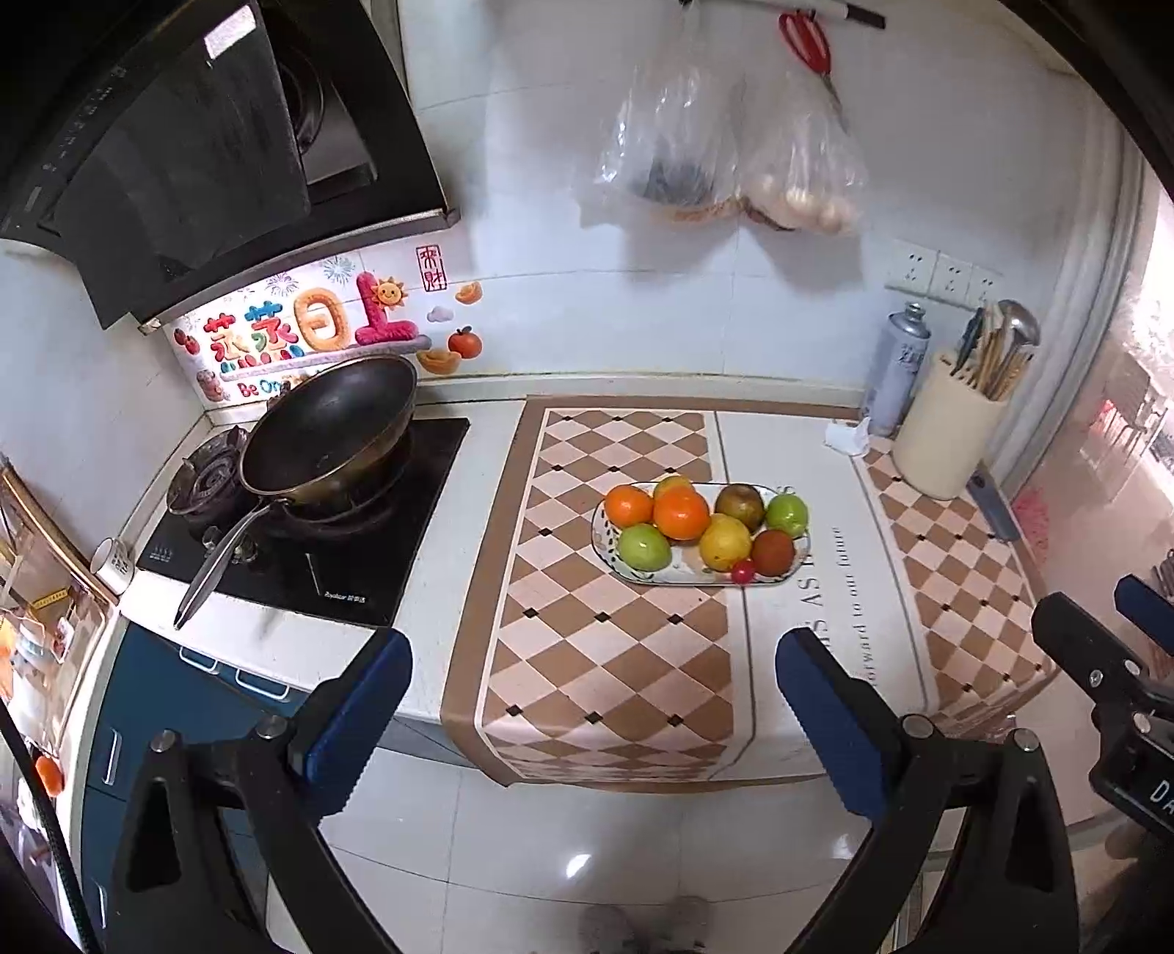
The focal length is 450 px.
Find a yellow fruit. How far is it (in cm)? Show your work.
Pixel: (723, 544)
Opposite edges: (710, 567), (741, 522)
Size in pixels = √((741 − 710)² + (567 − 522)²) = 55 px
Actual size ≈ 6.3 cm
Distance from the camera = focal length × actual size / size in pixels = 450 × 6.3 / 55 = 51.5 cm
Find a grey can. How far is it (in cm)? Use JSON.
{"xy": [902, 346], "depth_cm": 55.7}
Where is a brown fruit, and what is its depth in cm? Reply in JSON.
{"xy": [772, 551], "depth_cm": 48.1}
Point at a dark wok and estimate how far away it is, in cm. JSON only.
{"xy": [328, 432], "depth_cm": 65.4}
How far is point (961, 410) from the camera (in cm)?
47.0
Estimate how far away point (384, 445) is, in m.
0.53
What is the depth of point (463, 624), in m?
0.50
